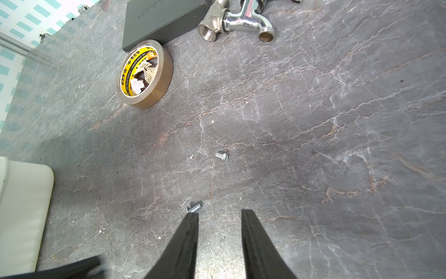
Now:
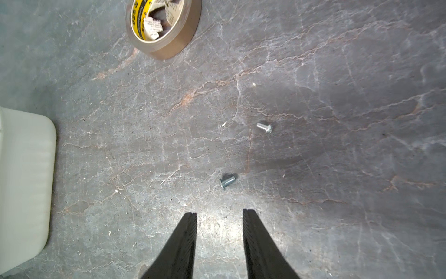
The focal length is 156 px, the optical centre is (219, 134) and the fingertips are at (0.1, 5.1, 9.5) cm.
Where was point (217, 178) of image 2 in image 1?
[186, 207]
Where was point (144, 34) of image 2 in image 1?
[131, 90]
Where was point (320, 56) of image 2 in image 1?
[258, 95]
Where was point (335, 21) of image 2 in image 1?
[266, 69]
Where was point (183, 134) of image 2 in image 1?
[158, 169]
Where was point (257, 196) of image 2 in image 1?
[221, 221]
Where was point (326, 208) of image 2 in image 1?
[278, 225]
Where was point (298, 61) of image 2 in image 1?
[243, 101]
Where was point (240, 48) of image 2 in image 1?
[201, 95]
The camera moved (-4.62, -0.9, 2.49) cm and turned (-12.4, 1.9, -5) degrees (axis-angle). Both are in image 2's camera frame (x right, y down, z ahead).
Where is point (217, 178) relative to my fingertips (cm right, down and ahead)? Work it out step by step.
In image 1: (186, 207)
Lens distortion: small
Corrected for the turn = (186, 207) rotated by (12.4, -1.9, 5) degrees = (179, 166)
Parallax in x = 179 − 217 = -38 px
Pixels from centre = 179 − 219 = -40 px
Depth = (focal length × move right − pixels from centre × move ahead) ÷ parallax = (156 × (-4.62) − (-40) × 2.49) ÷ (-38) = (-720.72 − (-99.6)) ÷ (-38) = -621.12 ÷ (-38) = 16.3 cm
Right of the camera ≈ -0.2 cm
Down from the camera ≈ 4.2 cm
Offset = (right, down, depth) − fingertips = (-0.2, 4.2, 16.3) − (0.1, 5.1, 9.5) = (-0.3, -0.9, 6.8) cm
Is that point where the fingertips would close? no
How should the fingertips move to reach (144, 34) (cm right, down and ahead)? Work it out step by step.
In image 1: (131, 90)
Lens distortion: small
Corrected for the turn = (131, 90) rotated by (12.4, -1.9, 5) degrees = (121, 40)
Parallax in x = 121 − 144 = -23 px
Pixels from centre = 121 − 219 = -98 px
Depth = (focal length × move right − pixels from centre × move ahead) ÷ parallax = (156 × (-4.62) − (-98) × 2.49) ÷ (-23) = (-720.72 − (-244.02)) ÷ (-23) = -476.7 ÷ (-23) = 20.7 cm
Right of the camera ≈ -9.9 cm
Down from the camera ≈ -12.4 cm
Offset = (right, down, depth) − fingertips = (-9.9, -12.4, 20.7) − (0.1, 5.1, 9.5) = (-10.0, -17.5, 11.2) cm
Is that point where the fingertips would close? no
